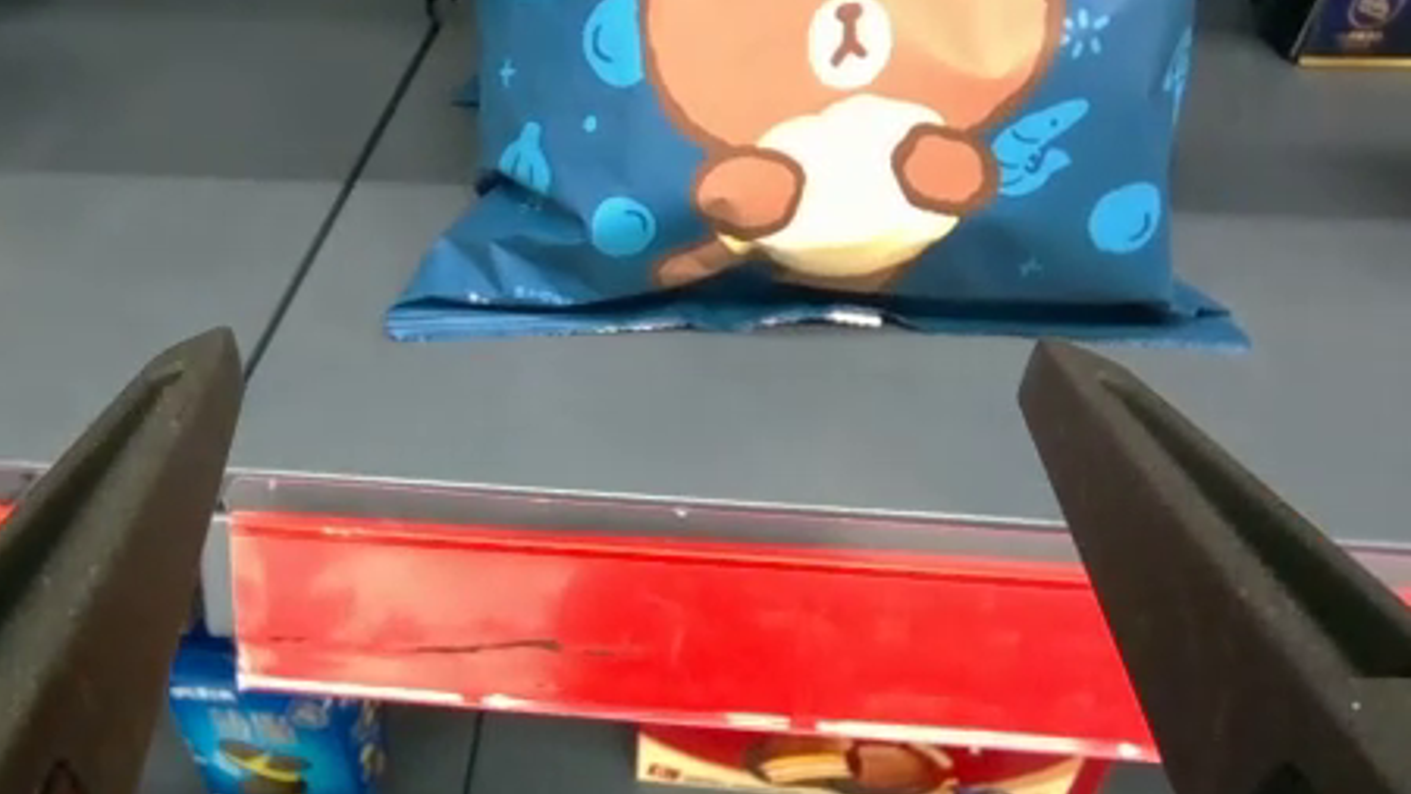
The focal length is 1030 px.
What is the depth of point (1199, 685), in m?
0.088
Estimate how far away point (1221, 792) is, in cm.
8.5
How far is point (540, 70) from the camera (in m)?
0.229
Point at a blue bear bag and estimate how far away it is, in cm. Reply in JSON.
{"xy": [838, 32], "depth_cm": 20.8}
